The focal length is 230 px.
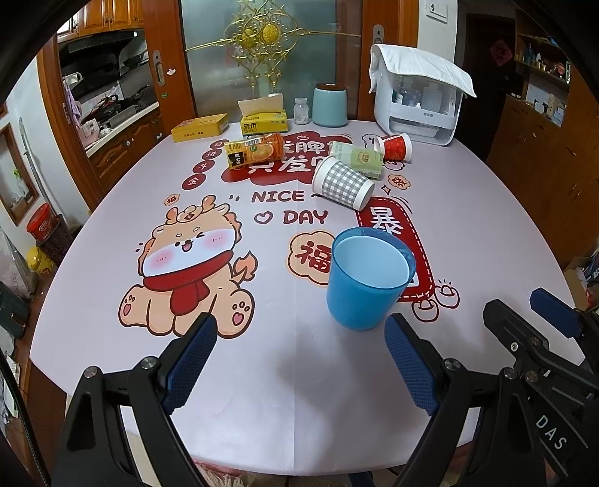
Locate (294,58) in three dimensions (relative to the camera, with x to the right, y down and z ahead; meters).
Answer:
(-0.012, -0.660, 0.568)

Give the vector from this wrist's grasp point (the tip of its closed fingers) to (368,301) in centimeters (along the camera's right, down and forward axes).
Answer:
(5.7, 0.3, 4.9)

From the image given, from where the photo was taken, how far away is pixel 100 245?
1.124 ft

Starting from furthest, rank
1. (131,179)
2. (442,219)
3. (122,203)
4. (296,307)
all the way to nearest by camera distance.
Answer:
1. (131,179)
2. (122,203)
3. (442,219)
4. (296,307)

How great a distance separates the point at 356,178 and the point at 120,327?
1.362ft

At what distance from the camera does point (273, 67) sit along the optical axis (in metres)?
0.59

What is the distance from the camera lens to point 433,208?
0.38 metres

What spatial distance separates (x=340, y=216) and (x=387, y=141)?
255mm

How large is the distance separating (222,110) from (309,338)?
2.736 feet

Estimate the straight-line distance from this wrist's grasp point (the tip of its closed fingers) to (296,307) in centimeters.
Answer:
13.7

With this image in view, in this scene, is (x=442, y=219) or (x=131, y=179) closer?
(x=442, y=219)

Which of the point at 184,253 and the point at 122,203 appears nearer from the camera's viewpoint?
the point at 184,253

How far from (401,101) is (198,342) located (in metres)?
0.70

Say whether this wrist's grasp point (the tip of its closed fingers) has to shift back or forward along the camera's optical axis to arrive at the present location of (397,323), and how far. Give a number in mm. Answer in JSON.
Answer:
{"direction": "back", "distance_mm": 29}

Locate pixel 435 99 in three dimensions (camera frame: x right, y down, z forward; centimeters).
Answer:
(42.1, -47.3, 49.0)

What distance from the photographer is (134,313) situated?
25.4 centimetres

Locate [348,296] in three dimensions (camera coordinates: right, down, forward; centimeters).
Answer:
(4.3, 3.6, 18.9)

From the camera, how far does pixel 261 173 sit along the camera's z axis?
45.7 cm

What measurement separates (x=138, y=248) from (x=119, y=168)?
138.8cm

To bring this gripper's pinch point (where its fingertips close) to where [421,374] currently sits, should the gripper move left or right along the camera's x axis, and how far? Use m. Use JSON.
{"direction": "right", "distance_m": 0.048}

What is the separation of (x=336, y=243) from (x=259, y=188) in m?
0.28

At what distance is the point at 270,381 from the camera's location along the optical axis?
0.21 meters

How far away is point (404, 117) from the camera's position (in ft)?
1.72

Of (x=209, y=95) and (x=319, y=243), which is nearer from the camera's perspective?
(x=319, y=243)

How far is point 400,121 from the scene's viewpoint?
0.55m

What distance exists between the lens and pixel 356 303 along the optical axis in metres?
0.19

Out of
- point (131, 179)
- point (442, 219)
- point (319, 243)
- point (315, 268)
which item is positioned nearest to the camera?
point (315, 268)
